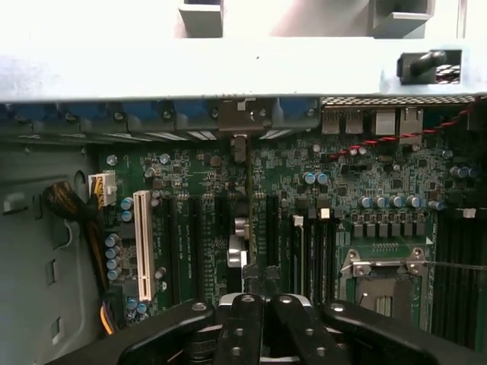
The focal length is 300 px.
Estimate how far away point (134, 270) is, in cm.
24.5
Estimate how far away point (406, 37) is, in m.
0.245
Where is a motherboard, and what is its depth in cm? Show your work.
Position in the image: (342, 220)
Opposite edges: (104, 214), (439, 221)
Size in pixels = sqrt((439 - 104)^2 + (221 - 214)^2) = 335 px
Physical size: about 27.7 cm
Distance = focal length * physical size / size in pixels = 300 * 27.7 / 335 = 24.8 cm
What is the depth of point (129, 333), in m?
0.086
